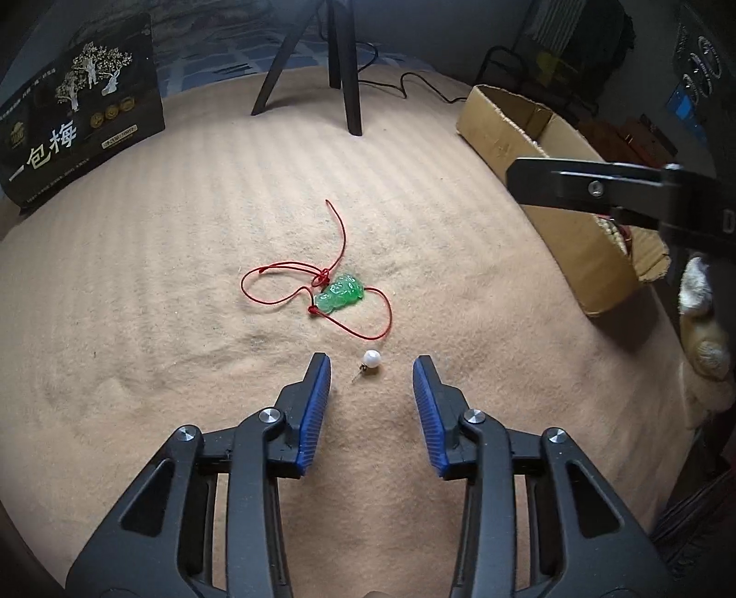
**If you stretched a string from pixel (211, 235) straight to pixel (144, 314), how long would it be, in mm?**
Around 67mm, point to point.

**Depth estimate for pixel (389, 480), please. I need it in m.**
It's 0.112m away.

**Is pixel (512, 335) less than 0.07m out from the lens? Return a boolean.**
False

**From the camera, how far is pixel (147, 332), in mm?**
Estimated at 123mm.

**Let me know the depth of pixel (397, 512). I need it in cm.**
10.4cm or so.

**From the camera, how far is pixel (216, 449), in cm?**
Around 6.4cm.

